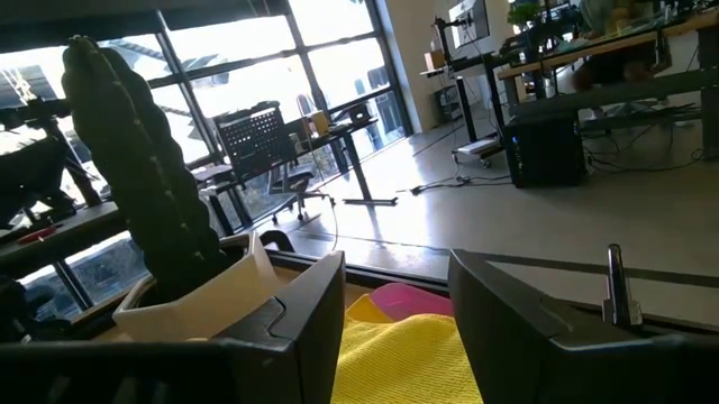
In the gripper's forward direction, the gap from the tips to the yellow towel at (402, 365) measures 0.081 metres.
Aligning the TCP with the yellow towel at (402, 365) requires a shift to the right.
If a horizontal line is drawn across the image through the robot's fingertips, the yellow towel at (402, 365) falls below it.
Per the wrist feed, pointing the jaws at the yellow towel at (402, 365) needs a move down.
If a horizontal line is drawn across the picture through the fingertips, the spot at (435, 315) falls below it.
